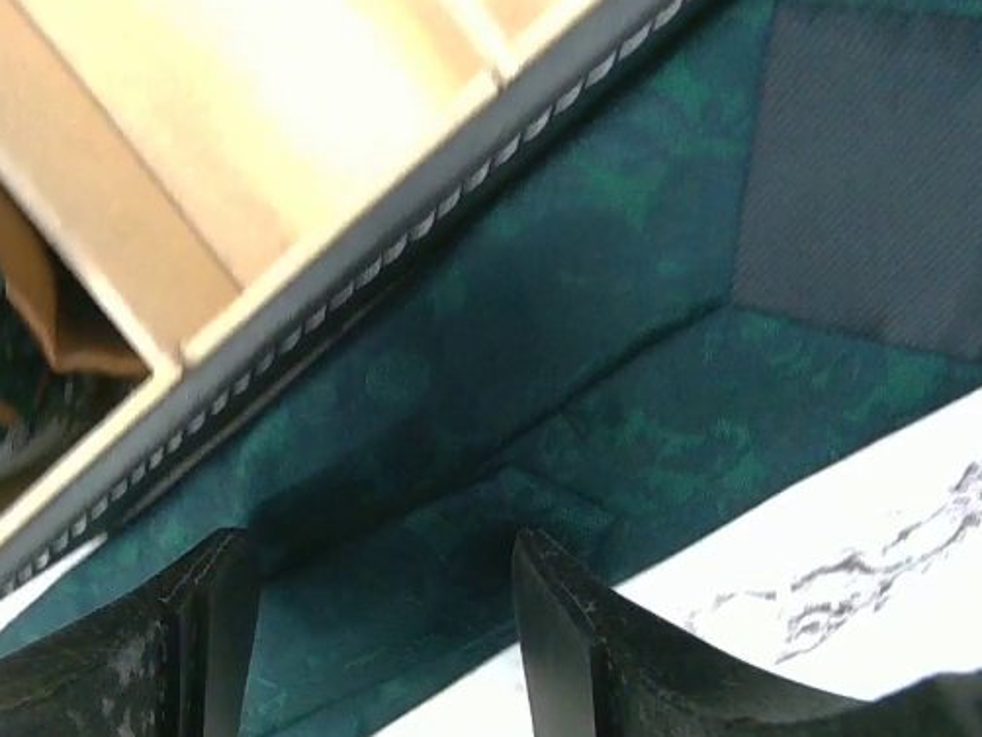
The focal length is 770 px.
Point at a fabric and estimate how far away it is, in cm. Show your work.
Location: (568, 378)
Edges: (442, 251), (691, 540)
Apparent span = √((691 − 442)² + (540 − 251)²) = 381 px
Actual span ≈ 7.3 cm
Depth = focal length × actual span ÷ apparent span = 770 × 7.3 ÷ 381 = 14.8 cm
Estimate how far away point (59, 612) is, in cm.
17.1
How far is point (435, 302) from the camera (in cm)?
13.9
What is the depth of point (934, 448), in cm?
14.1
